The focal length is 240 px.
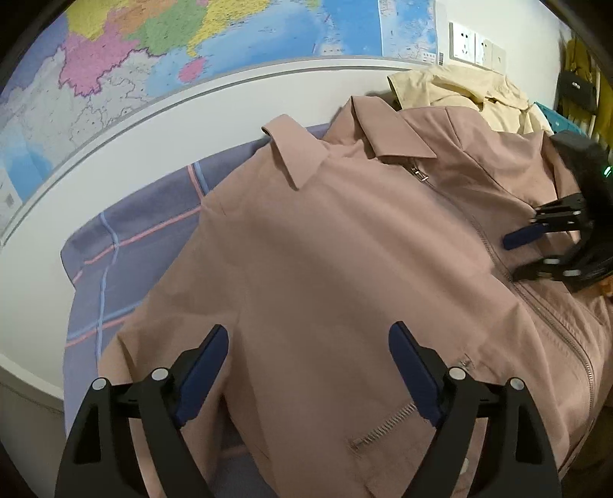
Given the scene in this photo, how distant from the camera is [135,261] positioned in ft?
0.741

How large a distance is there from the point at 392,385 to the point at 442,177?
0.797 feet

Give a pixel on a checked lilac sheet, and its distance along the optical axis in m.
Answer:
(126, 237), 0.265 m

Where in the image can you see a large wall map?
(160, 42)

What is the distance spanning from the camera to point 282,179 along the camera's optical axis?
226mm

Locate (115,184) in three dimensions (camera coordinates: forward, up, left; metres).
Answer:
(0.237, 0.108, 0.269)

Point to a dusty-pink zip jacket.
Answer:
[325, 245]

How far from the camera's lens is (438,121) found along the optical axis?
231 mm

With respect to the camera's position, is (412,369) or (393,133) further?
(393,133)

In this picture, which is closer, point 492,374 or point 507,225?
point 492,374

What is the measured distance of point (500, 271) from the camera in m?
0.166

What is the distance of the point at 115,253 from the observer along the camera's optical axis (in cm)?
24.8

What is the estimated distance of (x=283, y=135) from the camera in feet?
0.835

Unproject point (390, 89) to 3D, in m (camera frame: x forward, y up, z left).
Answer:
(0.293, 0.284, -0.139)

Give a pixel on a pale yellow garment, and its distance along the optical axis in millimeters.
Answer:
[460, 87], 231 millimeters

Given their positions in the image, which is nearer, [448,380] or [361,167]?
[448,380]

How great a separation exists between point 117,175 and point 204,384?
31.7 centimetres

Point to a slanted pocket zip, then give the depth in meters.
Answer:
(383, 425), 0.110 meters

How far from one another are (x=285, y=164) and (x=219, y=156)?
0.371 ft

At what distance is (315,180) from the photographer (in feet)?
0.752

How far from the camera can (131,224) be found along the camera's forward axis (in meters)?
0.265

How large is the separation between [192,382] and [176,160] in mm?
294
